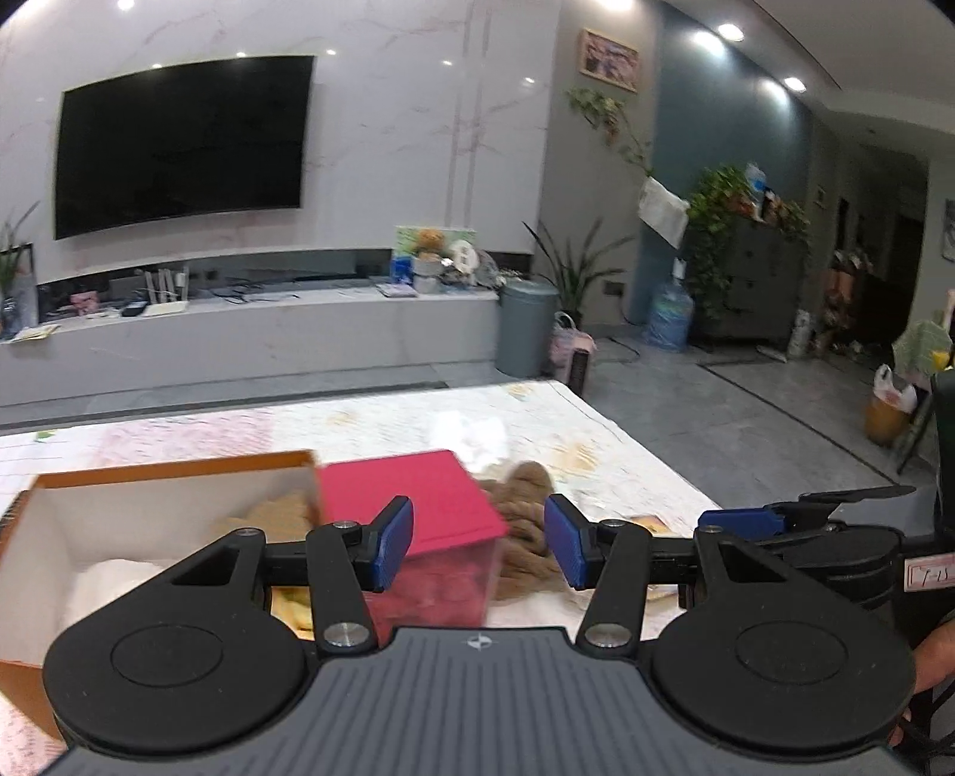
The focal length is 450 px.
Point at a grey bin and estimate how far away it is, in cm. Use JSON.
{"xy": [529, 305], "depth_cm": 172.0}
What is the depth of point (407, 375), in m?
1.748
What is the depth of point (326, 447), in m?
0.550
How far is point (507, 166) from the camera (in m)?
1.859
